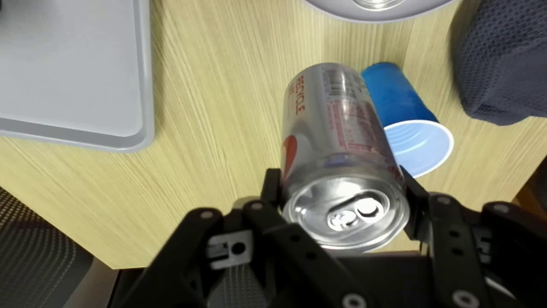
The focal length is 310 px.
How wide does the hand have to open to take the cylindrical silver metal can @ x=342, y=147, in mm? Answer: About 51 millimeters
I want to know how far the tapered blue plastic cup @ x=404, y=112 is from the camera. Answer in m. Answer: About 0.291 meters
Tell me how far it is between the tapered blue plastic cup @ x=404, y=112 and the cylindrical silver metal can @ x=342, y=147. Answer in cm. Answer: About 18.3 centimeters
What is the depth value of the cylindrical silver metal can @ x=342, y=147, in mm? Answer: About 136 millimeters
